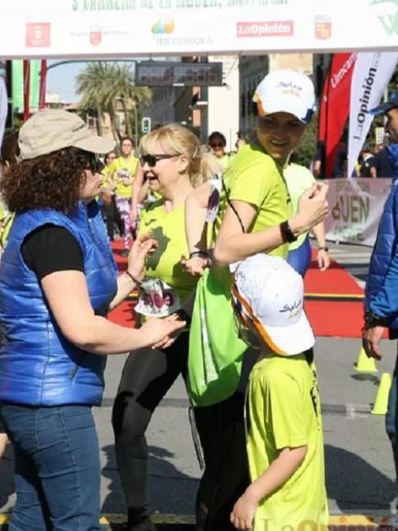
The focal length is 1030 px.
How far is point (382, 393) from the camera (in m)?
7.10
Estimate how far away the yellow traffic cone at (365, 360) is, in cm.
853.1
